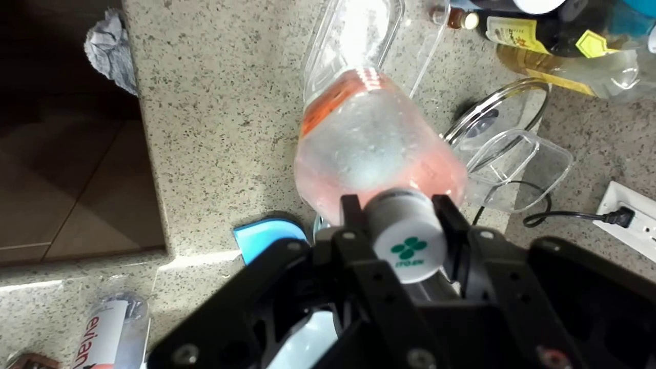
<question>The spot at (x=61, y=175) — depth?</question>
<answer>81.5 cm.</answer>
<question>Estimate the camera's range to the spot at (x=75, y=15).</question>
<answer>108.2 cm.</answer>
<question>How far back is the cap @ (x=407, y=246) relative to the spot at (x=563, y=245), as seen by the camera?</question>
<answer>2.0 cm.</answer>
<question>What's the range from the camera to the spot at (x=246, y=28)?</question>
<answer>44.4 cm.</answer>
<question>Say the depth of the spot at (x=131, y=334).</question>
<answer>49.6 cm.</answer>
<question>Determine whether the spot at (x=251, y=117) is positioned at a distance of less than 37 cm from the camera. Yes or no?</question>
<answer>No.</answer>
<question>How far does the cap @ (x=407, y=246) sit from the spot at (x=563, y=245)?</question>
<answer>5.0 cm.</answer>
